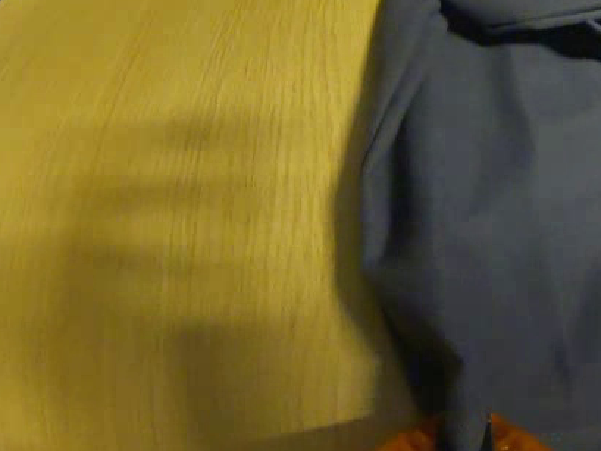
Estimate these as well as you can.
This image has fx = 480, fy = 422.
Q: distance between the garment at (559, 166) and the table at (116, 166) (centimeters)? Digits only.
21.7
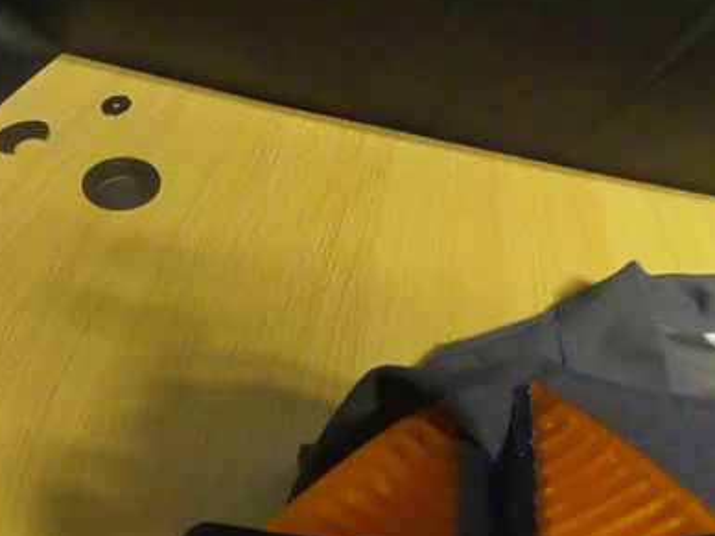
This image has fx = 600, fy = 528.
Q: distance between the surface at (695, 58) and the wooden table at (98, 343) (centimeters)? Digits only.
40.0
